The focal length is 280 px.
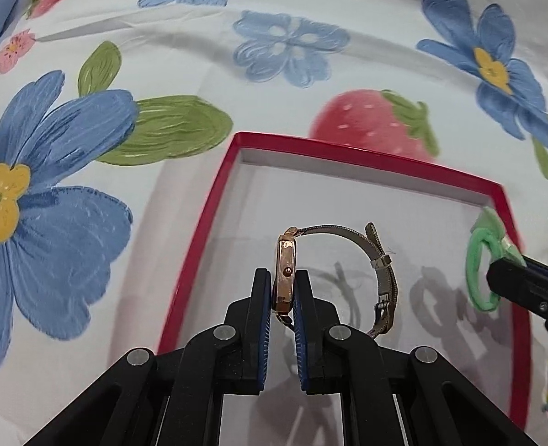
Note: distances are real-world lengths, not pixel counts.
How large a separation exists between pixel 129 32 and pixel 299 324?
30.8 centimetres

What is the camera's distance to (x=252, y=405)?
125 millimetres

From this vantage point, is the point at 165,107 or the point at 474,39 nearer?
the point at 165,107

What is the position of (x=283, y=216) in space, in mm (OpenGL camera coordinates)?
(6, 4, -178)

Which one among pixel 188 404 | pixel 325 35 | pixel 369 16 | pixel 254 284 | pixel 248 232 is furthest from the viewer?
pixel 369 16

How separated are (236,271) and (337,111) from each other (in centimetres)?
15.5

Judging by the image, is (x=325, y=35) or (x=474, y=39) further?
(x=474, y=39)

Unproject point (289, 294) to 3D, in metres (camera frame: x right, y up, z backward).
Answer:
(0.006, -0.029, -0.112)

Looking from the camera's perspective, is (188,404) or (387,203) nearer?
(188,404)

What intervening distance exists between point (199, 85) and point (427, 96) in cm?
21.7

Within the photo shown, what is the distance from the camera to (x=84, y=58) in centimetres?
20.8

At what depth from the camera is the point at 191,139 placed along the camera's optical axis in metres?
0.196

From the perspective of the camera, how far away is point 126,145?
0.598 feet

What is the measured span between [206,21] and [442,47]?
290mm

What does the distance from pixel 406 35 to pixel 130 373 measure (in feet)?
1.274

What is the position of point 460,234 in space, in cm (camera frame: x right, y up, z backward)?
(13.8, -1.0, -17.8)

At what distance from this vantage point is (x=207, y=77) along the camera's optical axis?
222 millimetres

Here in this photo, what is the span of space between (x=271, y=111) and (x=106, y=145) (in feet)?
0.441

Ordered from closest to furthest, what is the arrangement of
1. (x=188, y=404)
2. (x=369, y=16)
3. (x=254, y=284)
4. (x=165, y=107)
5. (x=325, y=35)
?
1. (x=188, y=404)
2. (x=254, y=284)
3. (x=165, y=107)
4. (x=325, y=35)
5. (x=369, y=16)

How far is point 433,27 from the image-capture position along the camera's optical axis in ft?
0.874

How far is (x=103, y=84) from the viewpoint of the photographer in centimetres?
20.2

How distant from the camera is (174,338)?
0.127 m

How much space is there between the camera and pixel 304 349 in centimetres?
7.8
